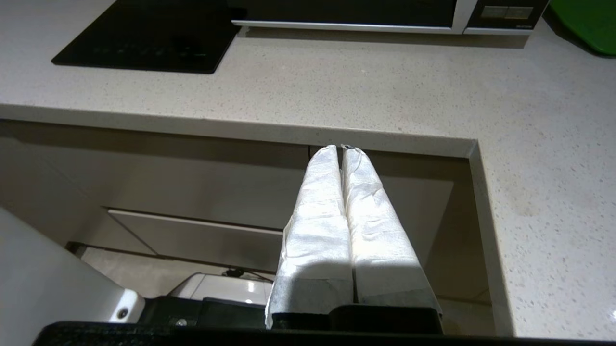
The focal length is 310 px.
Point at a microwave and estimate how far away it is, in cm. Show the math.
Location: (480, 17)
Edge pixels: (232, 17), (539, 17)
Size in pixels = 539 - 232 = 307 px
True size ~ 46.6 cm
Depth = focal length * true size / size in pixels = 310 * 46.6 / 307 = 47.1 cm
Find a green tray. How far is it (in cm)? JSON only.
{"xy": [587, 16], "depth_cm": 47.6}
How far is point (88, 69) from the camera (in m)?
0.542
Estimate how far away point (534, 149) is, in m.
0.362
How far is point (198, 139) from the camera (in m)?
0.482
